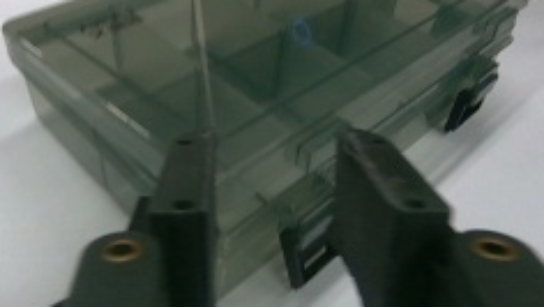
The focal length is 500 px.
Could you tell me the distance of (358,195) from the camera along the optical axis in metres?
0.092

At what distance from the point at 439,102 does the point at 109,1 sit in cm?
15.4

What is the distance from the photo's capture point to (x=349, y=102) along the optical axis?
0.566 ft

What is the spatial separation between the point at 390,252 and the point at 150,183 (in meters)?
0.099

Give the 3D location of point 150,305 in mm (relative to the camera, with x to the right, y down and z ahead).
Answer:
(-15, 19, 62)

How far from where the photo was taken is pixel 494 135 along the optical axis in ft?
0.836

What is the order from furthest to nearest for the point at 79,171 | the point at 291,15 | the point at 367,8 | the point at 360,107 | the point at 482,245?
the point at 291,15 > the point at 367,8 > the point at 79,171 > the point at 360,107 > the point at 482,245

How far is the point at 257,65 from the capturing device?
220mm

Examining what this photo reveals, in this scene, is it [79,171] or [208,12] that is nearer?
[79,171]

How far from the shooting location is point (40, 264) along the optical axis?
172 mm

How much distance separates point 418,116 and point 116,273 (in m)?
0.171

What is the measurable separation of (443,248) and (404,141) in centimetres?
15.3

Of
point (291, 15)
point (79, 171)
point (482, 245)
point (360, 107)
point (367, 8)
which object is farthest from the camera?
point (291, 15)

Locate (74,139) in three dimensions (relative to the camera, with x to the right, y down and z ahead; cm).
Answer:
(-7.8, -0.6, 19.3)

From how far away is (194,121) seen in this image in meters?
0.209

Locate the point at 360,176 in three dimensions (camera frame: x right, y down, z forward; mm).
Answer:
(16, 4, 90)

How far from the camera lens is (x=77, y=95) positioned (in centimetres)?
17.1

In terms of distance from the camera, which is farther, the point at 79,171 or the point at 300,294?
the point at 79,171

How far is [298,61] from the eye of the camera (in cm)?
22.5

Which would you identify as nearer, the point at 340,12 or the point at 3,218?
the point at 3,218

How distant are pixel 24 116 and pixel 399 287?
200 mm

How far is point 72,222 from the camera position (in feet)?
0.610
